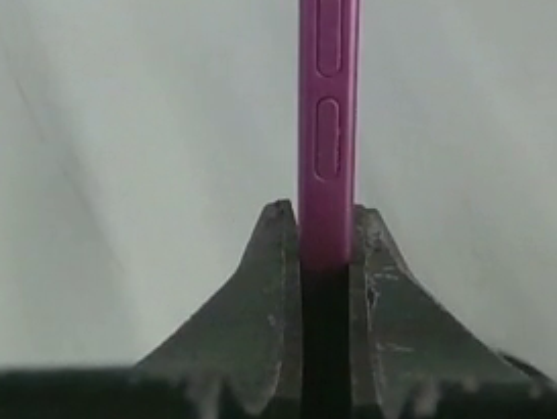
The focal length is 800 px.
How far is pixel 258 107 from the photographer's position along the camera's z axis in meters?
0.431

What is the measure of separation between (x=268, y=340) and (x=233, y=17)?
15.19 inches

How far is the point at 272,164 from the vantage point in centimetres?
41.9

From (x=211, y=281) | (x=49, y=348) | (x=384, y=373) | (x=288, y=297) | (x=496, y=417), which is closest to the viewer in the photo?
(x=496, y=417)

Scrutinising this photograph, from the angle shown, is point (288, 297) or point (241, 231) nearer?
point (288, 297)

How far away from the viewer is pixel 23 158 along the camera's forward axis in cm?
38.0

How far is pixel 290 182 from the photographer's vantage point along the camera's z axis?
41.7cm

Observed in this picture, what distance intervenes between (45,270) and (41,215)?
0.026 metres

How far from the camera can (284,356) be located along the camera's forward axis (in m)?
0.083

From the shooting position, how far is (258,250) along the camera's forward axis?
119 millimetres

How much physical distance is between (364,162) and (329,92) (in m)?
0.329

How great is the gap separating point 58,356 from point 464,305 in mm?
200

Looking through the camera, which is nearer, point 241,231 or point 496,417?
point 496,417

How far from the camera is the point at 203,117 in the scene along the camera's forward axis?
418 mm

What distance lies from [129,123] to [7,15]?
0.085 metres

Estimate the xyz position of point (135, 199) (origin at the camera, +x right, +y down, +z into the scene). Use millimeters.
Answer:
(-67, -6, 388)

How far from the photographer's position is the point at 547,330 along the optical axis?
0.425 metres

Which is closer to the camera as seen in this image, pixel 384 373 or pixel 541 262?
pixel 384 373

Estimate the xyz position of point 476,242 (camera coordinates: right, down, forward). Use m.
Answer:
(0.109, 0.018, 0.436)

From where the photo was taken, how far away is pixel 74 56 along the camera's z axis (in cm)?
41.1

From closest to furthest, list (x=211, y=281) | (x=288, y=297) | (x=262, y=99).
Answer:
(x=288, y=297) < (x=211, y=281) < (x=262, y=99)

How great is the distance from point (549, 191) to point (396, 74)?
115 mm

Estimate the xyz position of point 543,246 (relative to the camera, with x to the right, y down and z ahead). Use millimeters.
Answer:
(151, 21, 448)
